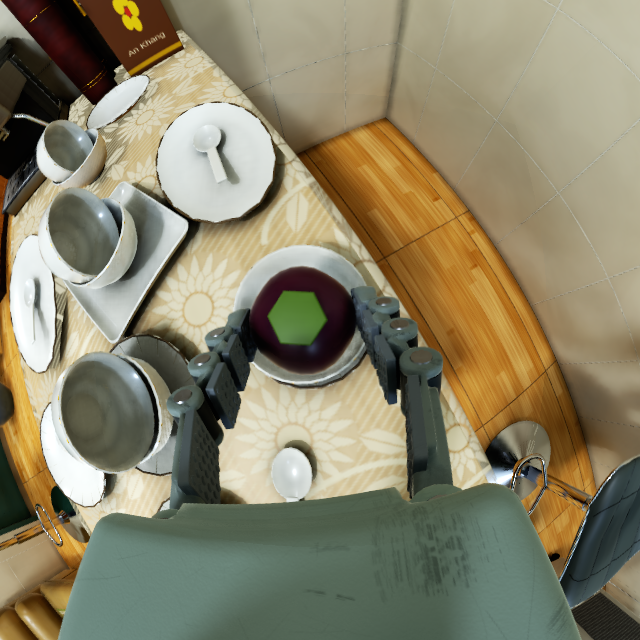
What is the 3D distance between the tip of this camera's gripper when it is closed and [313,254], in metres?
0.093

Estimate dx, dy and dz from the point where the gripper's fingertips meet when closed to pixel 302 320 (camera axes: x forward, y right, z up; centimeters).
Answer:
(-1.6, 0.1, 0.5)

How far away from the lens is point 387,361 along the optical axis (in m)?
0.096

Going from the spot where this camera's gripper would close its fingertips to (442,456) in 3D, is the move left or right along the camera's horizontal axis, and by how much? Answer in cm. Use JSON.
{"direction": "right", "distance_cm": 4.0}

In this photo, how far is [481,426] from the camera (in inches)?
36.30

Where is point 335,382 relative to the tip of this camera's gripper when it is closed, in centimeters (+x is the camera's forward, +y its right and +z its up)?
(9.0, 2.2, -4.7)

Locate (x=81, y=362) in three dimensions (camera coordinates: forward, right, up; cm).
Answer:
(18.3, -20.0, -3.6)

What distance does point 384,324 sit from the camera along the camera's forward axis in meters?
0.115

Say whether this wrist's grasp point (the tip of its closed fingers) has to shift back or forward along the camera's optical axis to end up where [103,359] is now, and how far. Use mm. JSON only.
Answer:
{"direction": "forward", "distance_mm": 56}

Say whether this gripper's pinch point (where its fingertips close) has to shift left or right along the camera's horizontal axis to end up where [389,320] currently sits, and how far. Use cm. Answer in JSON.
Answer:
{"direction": "right", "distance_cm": 3.7}

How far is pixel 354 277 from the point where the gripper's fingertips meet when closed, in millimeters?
84

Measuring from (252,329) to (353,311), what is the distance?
0.053m

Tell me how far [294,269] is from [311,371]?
53 mm

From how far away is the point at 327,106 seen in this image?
923mm

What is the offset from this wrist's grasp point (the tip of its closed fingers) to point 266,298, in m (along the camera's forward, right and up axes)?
(-0.007, -0.018, 0.016)

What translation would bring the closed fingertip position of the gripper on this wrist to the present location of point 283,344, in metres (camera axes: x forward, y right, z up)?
(-0.012, -0.009, -0.006)

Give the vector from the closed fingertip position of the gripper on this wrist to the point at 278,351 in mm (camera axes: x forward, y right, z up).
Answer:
(-9, -12, -10)

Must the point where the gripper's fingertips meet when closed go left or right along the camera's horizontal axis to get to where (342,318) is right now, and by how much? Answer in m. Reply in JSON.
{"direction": "right", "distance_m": 0.020}

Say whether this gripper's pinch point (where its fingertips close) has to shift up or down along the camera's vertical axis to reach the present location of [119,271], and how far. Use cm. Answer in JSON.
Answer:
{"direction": "up", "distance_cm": 5.6}
